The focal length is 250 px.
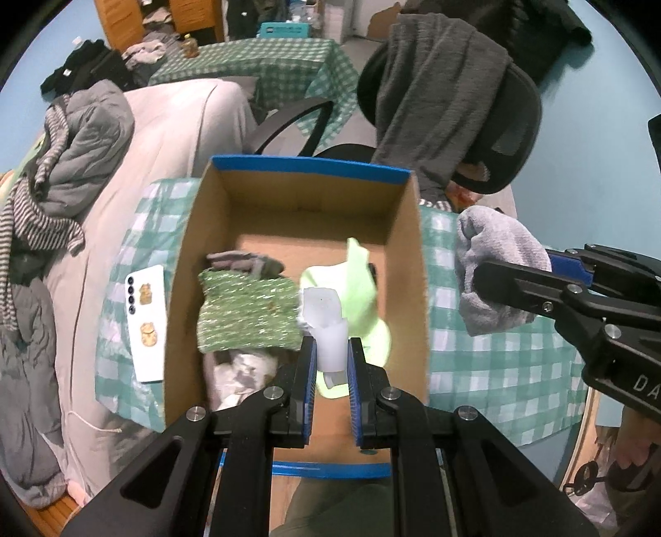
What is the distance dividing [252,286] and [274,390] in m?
0.169

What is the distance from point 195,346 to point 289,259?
0.531 feet

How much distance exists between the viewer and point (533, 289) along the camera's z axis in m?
0.076

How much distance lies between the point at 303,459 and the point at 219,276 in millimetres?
197

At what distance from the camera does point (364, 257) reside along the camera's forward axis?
0.272 m

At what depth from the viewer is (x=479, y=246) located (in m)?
0.099

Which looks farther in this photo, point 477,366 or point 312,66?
point 312,66

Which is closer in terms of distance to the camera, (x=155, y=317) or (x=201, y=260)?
(x=201, y=260)

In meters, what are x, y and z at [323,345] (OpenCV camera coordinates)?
(-0.003, 0.032, 0.118)

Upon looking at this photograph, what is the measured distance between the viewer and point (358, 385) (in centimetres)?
8.6

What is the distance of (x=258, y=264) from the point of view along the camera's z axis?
0.253 m

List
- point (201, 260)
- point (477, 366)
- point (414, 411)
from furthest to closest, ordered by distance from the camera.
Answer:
point (477, 366) > point (201, 260) > point (414, 411)

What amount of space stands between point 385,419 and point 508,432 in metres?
0.407

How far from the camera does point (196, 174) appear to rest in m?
0.757

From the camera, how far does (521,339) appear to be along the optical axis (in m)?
0.327

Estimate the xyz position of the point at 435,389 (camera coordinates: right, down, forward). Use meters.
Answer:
(0.144, 0.150, 0.299)

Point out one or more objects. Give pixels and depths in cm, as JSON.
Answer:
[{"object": "office chair", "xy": [487, 124], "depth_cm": 42.6}, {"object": "pale crumpled cloth", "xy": [244, 371], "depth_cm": 22.7}, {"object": "white cloth", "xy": [326, 326], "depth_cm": 11.8}, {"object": "tabletop", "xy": [495, 364], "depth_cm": 31.3}, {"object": "cardboard box", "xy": [306, 231], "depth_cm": 34.0}, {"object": "phone", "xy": [145, 326], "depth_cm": 28.2}]

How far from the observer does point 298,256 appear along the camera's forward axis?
330mm
